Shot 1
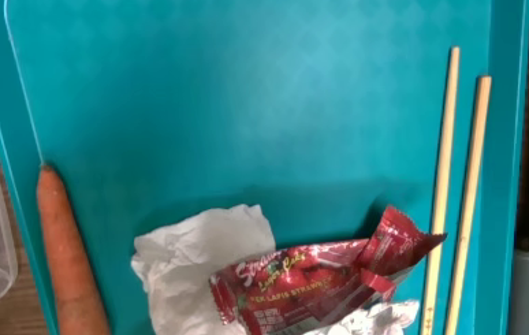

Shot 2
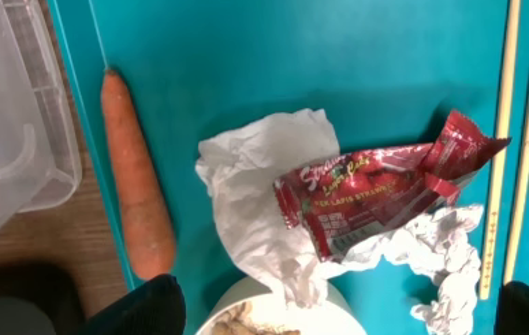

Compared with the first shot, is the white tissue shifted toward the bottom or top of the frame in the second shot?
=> top
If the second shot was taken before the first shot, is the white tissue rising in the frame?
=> no
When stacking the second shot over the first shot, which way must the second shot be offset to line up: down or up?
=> down
